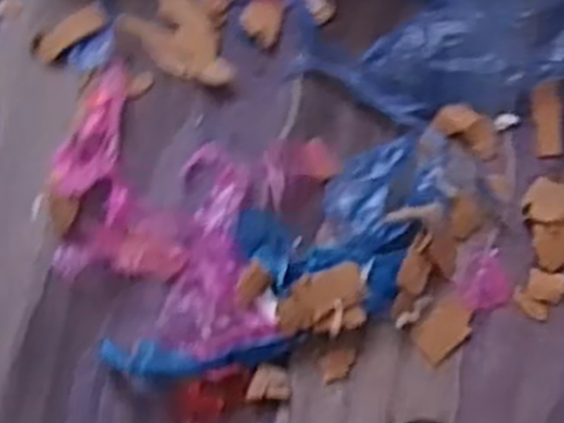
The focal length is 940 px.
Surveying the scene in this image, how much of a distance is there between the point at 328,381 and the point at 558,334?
0.297m

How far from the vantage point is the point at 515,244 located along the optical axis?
1.195 m

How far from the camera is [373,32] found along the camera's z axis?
1.229m

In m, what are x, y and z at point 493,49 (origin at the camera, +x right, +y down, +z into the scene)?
(0.269, -0.206, 1.195)

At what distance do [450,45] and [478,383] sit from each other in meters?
0.434

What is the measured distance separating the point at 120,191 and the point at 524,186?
0.525 metres

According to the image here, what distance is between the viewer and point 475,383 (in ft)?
3.960

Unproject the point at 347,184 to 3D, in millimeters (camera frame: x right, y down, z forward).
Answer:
(83, -34, 1204)

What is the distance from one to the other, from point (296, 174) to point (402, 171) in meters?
0.137

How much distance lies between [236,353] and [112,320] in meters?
0.174

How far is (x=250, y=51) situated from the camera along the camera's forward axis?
1.257m

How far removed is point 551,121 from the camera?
120.2 centimetres

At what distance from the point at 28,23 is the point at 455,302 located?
68.7cm

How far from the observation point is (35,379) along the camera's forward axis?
127.5 cm

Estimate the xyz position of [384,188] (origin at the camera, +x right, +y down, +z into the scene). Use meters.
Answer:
(0.131, -0.029, 1.204)

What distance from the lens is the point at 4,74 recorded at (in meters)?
1.300

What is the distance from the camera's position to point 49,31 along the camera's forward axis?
129.0 cm

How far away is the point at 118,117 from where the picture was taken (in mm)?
1259
